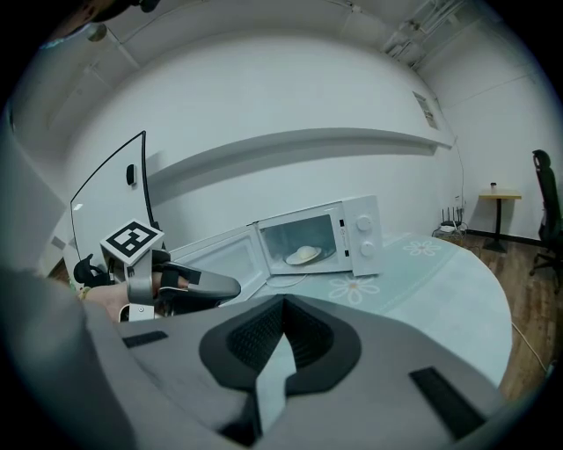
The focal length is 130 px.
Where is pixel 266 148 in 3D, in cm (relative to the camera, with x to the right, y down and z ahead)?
(-12.3, -56.9, 87.9)

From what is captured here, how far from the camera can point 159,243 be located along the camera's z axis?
138mm

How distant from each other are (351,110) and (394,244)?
1.037 metres

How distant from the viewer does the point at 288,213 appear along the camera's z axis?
0.477 m

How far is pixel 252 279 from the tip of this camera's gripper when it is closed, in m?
0.432

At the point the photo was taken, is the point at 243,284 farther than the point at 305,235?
No

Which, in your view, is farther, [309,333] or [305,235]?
[305,235]

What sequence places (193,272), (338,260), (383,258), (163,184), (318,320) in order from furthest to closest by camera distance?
1. (163,184)
2. (338,260)
3. (383,258)
4. (193,272)
5. (318,320)

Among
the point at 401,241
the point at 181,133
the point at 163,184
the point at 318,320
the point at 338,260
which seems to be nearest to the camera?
the point at 318,320

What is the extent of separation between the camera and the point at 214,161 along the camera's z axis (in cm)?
83.1

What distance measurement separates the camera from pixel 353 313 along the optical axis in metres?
0.068

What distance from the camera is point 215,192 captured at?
852mm

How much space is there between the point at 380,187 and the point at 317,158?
2.137 ft

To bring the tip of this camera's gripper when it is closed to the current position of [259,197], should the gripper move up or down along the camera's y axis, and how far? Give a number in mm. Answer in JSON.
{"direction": "up", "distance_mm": 260}

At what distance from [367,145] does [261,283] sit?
1.377 meters

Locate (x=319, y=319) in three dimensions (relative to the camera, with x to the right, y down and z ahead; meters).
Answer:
(0.021, 0.052, 0.065)

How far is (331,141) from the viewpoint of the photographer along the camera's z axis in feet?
3.073

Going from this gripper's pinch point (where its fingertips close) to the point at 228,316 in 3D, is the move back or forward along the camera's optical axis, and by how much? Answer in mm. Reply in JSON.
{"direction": "back", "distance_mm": 39}

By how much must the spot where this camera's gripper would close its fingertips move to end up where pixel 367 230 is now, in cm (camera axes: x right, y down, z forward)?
(25.2, -4.3, 24.4)

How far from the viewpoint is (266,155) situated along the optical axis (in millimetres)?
883

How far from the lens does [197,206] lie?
0.838 m

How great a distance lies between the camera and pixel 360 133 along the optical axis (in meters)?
0.871

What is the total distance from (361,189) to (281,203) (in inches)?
26.83

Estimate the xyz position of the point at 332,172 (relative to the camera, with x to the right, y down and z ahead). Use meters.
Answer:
(0.380, -0.424, 0.956)

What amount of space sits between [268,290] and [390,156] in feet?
5.126

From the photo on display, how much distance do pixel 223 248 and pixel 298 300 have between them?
0.383 metres

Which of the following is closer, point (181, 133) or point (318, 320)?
point (318, 320)
